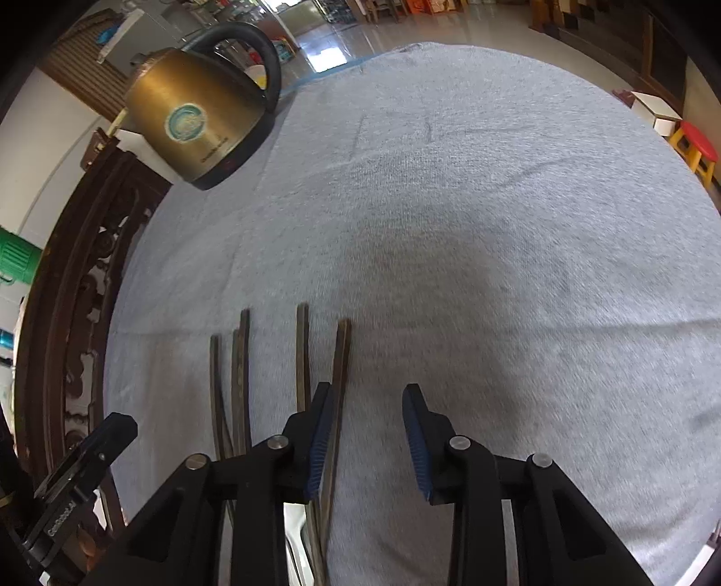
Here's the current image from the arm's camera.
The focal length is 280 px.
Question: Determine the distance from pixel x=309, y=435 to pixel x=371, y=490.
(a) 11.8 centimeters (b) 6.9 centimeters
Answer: b

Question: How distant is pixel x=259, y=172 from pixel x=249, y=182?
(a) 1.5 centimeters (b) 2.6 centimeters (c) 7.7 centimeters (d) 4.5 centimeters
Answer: a

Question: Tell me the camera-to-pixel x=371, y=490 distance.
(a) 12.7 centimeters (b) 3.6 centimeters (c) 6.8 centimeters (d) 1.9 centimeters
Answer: a

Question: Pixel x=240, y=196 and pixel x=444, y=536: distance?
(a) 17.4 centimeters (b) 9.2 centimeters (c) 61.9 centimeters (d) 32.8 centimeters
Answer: d

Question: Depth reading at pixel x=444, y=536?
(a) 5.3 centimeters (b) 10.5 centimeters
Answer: b

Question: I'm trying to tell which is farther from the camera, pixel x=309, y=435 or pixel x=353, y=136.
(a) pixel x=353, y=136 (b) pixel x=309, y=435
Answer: a

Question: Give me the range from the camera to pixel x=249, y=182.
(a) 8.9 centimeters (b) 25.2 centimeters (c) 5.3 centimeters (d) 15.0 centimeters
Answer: b

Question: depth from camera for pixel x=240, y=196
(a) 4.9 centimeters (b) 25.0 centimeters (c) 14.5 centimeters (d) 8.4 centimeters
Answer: b

